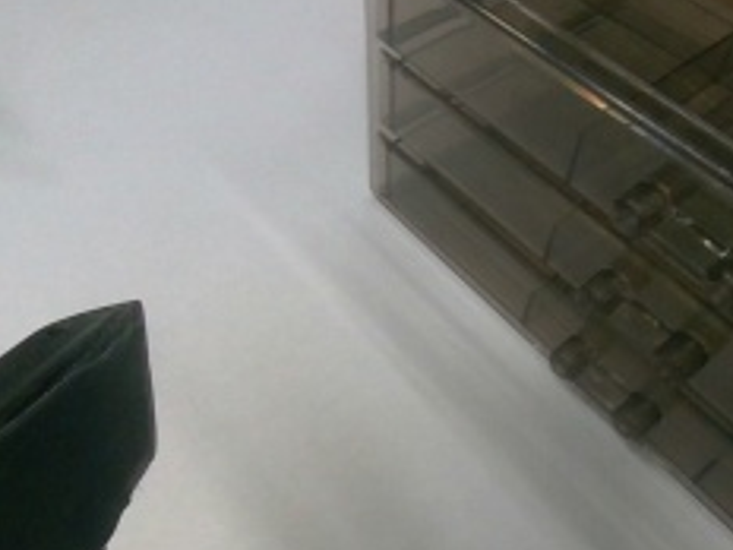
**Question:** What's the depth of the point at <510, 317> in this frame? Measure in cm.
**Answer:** 23.3 cm

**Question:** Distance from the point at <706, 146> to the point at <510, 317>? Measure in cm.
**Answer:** 10.5 cm

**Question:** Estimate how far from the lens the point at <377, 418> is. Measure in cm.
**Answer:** 21.6 cm

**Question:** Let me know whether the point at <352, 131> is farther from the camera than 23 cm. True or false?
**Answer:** True

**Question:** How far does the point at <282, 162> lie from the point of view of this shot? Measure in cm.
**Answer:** 28.3 cm

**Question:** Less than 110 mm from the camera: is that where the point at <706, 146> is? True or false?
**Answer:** False

